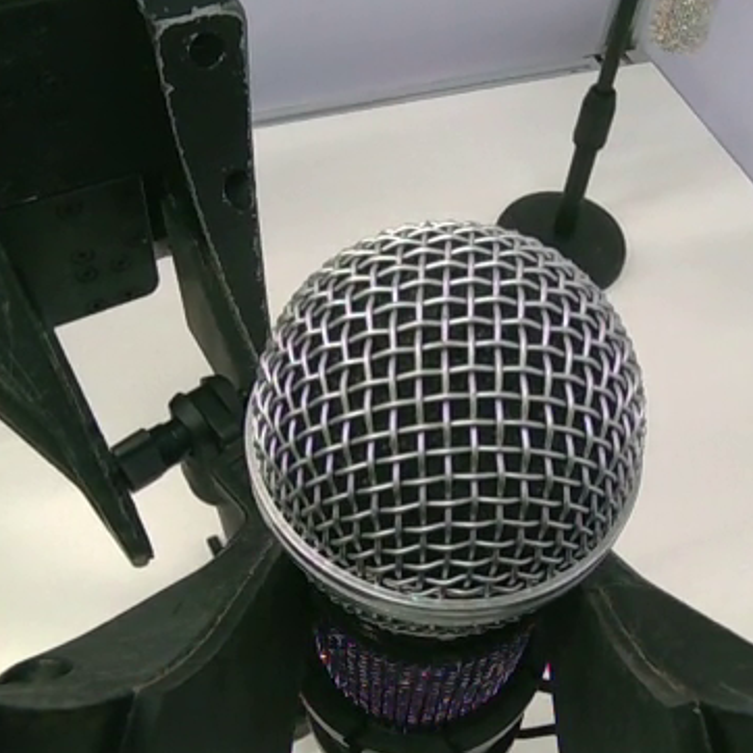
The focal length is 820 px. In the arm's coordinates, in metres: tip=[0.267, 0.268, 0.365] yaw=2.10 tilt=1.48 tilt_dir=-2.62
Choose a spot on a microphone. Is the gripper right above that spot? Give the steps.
Microphone: pixel (446, 425)
Where the gripper would land: (426, 527)
Offset right in the image: about -0.003 m
Offset up in the image: about -0.017 m, ignoring height (the point only appears above the landing spot because of the viewpoint)
Image right, in the arm's axes = (cos(yaw), sin(yaw)) = (cos(2.10), sin(2.10)) = (-0.505, 0.863)
Image up, in the arm's axes = (-sin(yaw), cos(yaw)) = (-0.863, -0.505)
Move = offset right * image right + offset up * image up = -0.003 * (-0.505, 0.863) + (-0.017) * (-0.863, -0.505) = (0.016, 0.006) m
Target = tip + move = (0.267, 0.268) + (0.016, 0.006) = (0.283, 0.274) m
Length of the move = sqrt(0.016^2 + 0.006^2) = 0.017 m
Lined up (within 0.02 m)? 0.017 < 0.02, so yes
